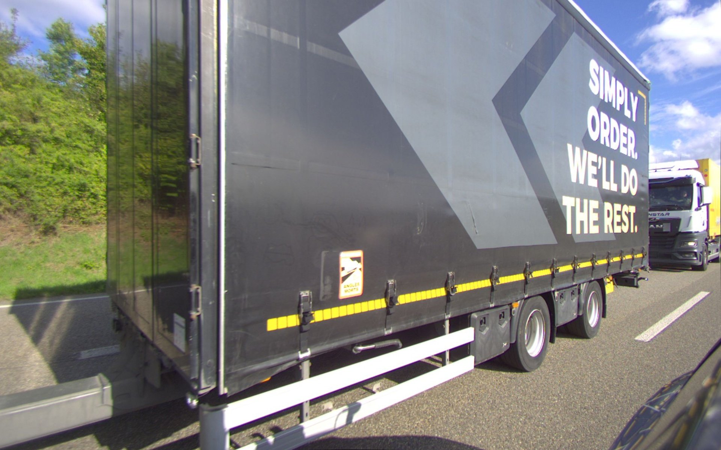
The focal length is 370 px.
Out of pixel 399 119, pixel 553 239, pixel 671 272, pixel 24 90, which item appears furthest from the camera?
pixel 671 272

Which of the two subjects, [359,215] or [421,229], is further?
[421,229]

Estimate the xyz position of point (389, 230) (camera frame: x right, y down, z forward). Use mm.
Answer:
(211, 60, 2296)

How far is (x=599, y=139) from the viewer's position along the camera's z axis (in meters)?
4.95

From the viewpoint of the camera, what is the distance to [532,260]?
3.50 metres

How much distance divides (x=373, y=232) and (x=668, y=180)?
1560 centimetres

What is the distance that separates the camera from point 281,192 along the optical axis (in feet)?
6.09

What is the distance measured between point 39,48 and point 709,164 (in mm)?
19152

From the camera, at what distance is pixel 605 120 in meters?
4.79

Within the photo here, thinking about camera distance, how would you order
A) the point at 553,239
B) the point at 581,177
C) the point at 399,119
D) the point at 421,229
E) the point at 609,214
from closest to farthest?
the point at 399,119
the point at 421,229
the point at 553,239
the point at 581,177
the point at 609,214

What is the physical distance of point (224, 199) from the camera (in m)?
1.63

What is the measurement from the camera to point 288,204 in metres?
1.74

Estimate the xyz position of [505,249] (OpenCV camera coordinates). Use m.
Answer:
(1.25, 0.23, 3.11)

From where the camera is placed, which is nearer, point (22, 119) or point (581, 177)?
point (22, 119)

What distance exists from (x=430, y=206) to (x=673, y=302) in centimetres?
765

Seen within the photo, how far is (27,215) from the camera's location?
1556 millimetres

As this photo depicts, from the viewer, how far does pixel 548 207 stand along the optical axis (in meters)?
3.83

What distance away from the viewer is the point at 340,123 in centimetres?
191

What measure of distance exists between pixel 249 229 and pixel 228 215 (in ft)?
0.41

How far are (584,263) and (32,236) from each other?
5165mm

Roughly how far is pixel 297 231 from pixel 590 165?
4.22m

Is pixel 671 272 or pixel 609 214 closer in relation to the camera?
pixel 609 214

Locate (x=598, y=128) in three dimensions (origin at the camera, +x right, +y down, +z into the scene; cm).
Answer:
(312, -115, 480)
